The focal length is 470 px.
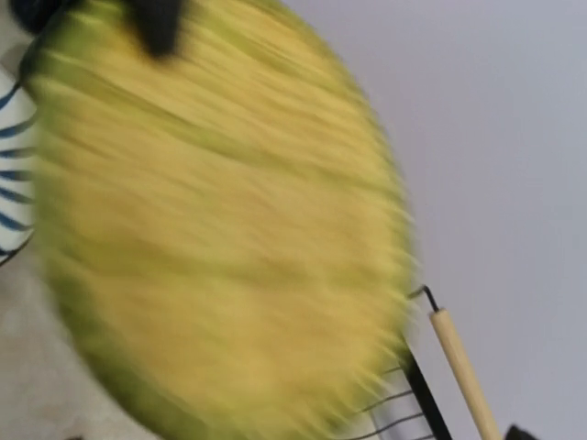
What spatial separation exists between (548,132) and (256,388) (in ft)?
1.70

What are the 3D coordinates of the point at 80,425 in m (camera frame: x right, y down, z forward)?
(-0.150, 0.148, 0.303)

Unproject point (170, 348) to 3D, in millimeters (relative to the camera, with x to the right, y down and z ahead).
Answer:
(-39, 42, 149)

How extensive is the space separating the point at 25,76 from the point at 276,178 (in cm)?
29.8

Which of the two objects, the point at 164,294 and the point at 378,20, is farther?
the point at 378,20

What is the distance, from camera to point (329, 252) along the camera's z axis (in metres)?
0.20

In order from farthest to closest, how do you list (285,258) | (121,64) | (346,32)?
(346,32)
(285,258)
(121,64)

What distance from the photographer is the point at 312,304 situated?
185 millimetres

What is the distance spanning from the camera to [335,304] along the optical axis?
0.599 feet

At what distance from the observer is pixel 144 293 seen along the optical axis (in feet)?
0.51

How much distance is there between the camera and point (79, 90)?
118mm

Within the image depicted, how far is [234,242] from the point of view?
18.4 centimetres

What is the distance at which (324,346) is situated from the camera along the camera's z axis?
17.6 cm

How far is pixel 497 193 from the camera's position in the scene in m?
0.56

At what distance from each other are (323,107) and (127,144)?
11.5 cm

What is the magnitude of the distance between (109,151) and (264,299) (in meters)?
0.08

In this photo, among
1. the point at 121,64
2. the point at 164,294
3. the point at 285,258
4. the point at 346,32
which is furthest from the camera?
the point at 346,32

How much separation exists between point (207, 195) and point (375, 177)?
82 mm

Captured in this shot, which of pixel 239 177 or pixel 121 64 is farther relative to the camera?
pixel 239 177

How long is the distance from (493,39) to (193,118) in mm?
533

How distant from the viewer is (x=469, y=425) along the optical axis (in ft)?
1.89

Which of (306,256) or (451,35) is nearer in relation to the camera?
(306,256)

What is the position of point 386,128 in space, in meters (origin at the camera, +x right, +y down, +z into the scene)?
(0.134, -0.125, 0.627)
